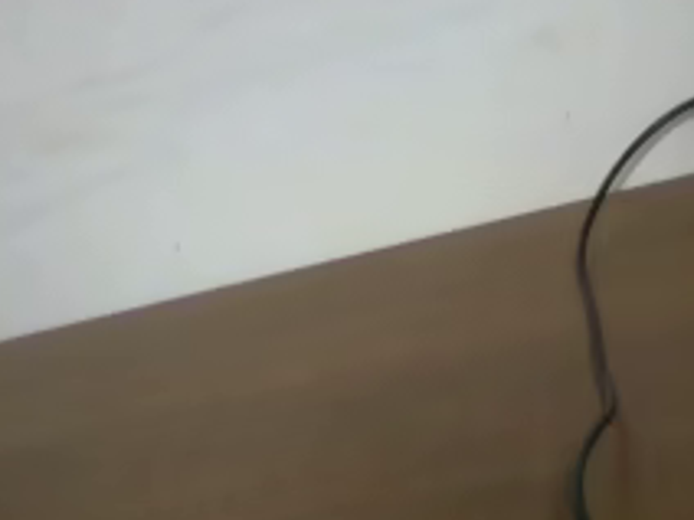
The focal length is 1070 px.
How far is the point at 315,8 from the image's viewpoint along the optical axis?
1.978 ft

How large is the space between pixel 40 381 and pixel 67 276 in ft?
0.265

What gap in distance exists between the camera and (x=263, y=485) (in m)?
0.472

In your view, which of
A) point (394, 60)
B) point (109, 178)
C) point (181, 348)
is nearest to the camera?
point (394, 60)

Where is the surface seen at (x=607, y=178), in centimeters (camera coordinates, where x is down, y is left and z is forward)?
(-4.7, -14.9, 59.6)

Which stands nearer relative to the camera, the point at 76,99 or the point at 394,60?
the point at 394,60

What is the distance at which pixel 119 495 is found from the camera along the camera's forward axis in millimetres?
515

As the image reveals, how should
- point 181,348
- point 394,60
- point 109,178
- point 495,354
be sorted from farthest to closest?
point 109,178, point 181,348, point 394,60, point 495,354

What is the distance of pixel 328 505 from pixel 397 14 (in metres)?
0.282

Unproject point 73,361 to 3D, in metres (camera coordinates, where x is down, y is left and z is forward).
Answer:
(0.064, 0.163, 0.692)

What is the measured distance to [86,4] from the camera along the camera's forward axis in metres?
0.641

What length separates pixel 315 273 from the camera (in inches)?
26.28

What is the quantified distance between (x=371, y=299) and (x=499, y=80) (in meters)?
0.141

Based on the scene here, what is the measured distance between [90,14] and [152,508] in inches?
11.66

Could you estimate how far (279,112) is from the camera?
2.089 feet

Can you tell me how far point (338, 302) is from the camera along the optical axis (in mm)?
614

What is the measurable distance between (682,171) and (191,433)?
300 mm

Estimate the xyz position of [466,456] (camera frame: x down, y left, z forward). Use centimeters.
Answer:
(8.0, -4.9, 42.9)

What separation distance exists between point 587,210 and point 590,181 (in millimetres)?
20

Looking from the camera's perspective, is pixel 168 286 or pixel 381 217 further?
pixel 168 286

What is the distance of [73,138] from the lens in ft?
2.240

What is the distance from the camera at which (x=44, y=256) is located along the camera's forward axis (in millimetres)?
729

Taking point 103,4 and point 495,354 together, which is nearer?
point 495,354
